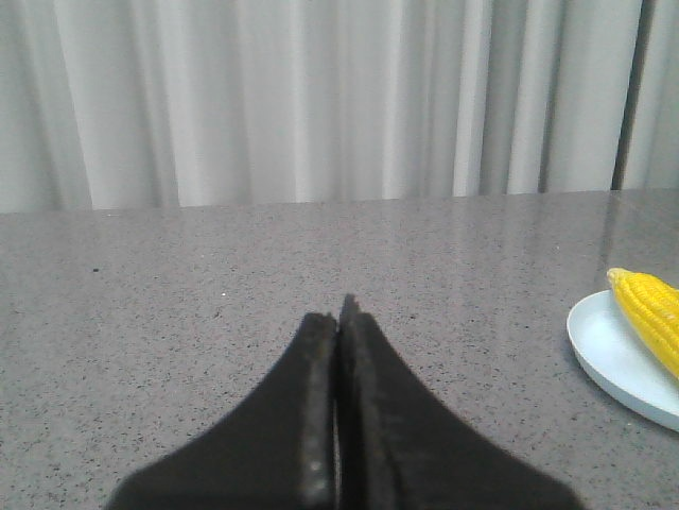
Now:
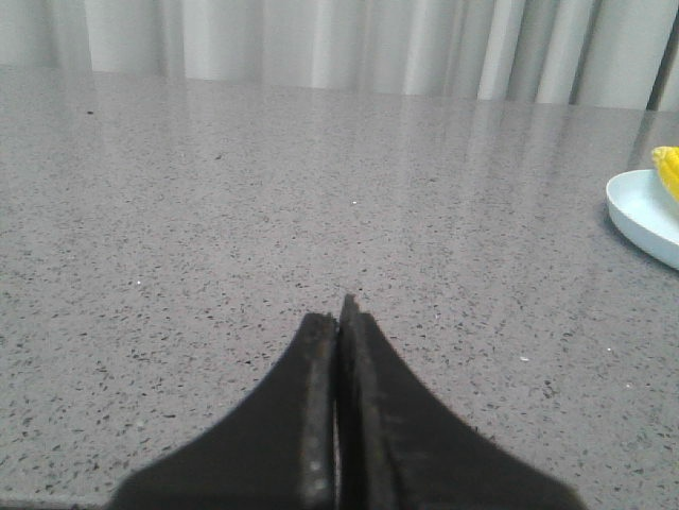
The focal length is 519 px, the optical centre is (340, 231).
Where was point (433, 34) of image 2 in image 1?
[403, 144]
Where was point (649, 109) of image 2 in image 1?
[614, 189]
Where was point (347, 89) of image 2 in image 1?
[330, 198]
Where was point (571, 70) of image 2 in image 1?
[535, 161]
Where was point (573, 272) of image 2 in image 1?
[540, 426]
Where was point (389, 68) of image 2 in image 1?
[367, 176]
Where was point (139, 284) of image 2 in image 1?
hidden
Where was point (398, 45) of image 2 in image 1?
[373, 155]
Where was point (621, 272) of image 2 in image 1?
[583, 420]
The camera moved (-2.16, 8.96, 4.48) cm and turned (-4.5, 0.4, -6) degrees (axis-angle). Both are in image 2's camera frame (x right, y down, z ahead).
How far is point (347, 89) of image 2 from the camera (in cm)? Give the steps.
Match in image 1: (330, 198)
Lens distortion: small
With the camera's turn undone = (330, 198) rotated by (4.5, -0.4, 6) degrees = (332, 156)
Disparity in y = 156 - 89 = 67 px
Pixels from centre = 156 - 231 = -75 px
Depth = (focal length × move down - pixels from centre × move ahead) / disparity = (519 × 8.96 - (-75) × 4.48) / 67 = (4650.24 - (-336)) / 67 = 4986.24 / 67 = 74.4 cm
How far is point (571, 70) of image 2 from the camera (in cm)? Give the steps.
Match in image 1: (535, 161)
Lens distortion: small
With the camera's turn undone = (535, 161) rotated by (4.5, -0.4, 6) degrees = (542, 140)
Disparity in y = 140 - 70 = 70 px
Pixels from centre = 140 - 231 = -91 px
Depth = (focal length × move down - pixels from centre × move ahead) / disparity = (519 × 8.96 - (-91) × 4.48) / 70 = (4650.24 - (-407.68)) / 70 = 5057.92 / 70 = 72.3 cm
